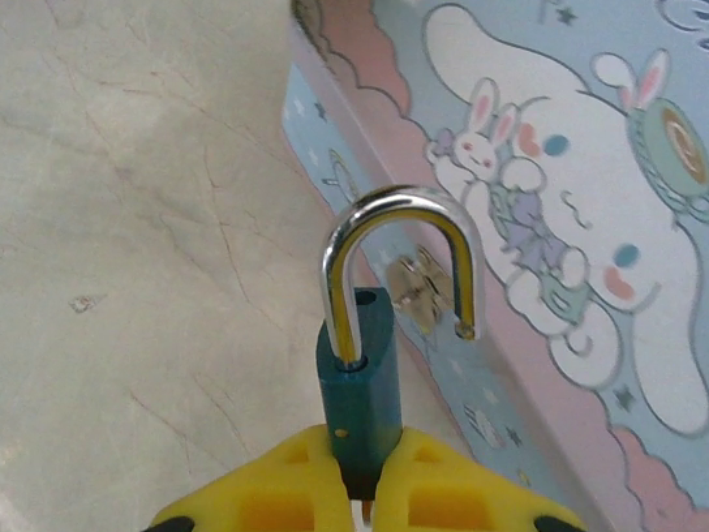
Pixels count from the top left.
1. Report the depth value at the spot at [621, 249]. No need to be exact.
approximately 13 centimeters
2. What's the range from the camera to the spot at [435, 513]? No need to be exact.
approximately 7 centimeters
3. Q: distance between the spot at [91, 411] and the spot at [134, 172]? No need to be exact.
approximately 8 centimeters
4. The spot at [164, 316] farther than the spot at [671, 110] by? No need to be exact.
approximately 3 centimeters
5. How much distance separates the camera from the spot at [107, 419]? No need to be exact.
approximately 17 centimeters
